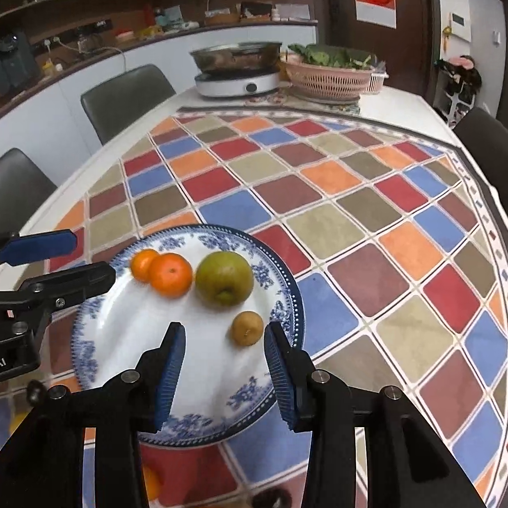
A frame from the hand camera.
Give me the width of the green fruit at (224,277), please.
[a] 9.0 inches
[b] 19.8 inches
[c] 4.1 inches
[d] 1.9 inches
[d]
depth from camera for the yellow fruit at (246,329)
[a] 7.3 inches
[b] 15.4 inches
[a]
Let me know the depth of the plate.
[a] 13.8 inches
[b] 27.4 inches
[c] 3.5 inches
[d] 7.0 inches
[d]
